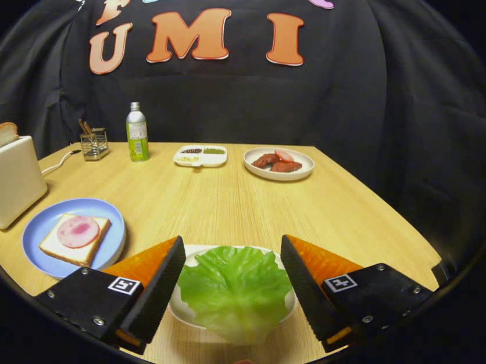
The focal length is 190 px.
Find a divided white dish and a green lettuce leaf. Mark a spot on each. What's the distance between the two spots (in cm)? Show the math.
Divided white dish: at (200, 155), depth ≈ 57.3 cm
Green lettuce leaf: at (233, 289), depth ≈ 15.5 cm
Offset across the image ≈ 20.1 cm
Depth offset = 57.3 - 15.5 = 41.8 cm
Total distance = √(offset across the image² + depth offset²) = √(20.1² + 41.8²) = 46.4 cm
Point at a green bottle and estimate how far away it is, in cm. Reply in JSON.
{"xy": [138, 133], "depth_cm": 51.2}
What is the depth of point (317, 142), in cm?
79.0
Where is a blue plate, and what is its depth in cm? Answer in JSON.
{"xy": [111, 236], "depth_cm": 22.7}
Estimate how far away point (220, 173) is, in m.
0.499
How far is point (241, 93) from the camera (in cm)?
72.2
